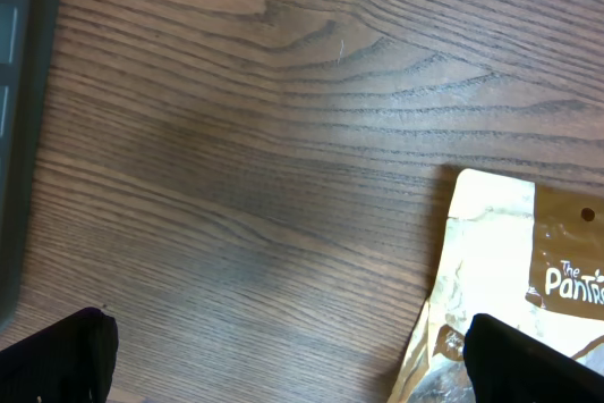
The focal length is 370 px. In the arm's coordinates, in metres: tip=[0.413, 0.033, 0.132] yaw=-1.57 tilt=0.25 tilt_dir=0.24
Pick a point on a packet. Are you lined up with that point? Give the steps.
Packet: pixel (543, 267)
Going straight down, the gripper lands at: (299, 206)
Error right in the image ≈ 0.130 m
Error up in the image ≈ -0.020 m
Image right, in the arm's axes = (cos(yaw), sin(yaw)) = (cos(-1.57), sin(-1.57)) = (0.001, -1.000)
Image up, in the arm's axes = (-sin(yaw), cos(yaw)) = (1.000, 0.001)
Move = error right × image right + error up × image up = 0.130 × (0.001, -1.000) + (-0.020) × (1.000, 0.001) = (-0.020, -0.130) m
New position = tip + move = (0.413, 0.033) + (-0.020, -0.130) = (0.393, -0.097) m
Distance to move = √((-0.020)² + (-0.130)²) = 0.132 m
Lined up (within 0.02 m)? 0.132 ≥ 0.02, so no
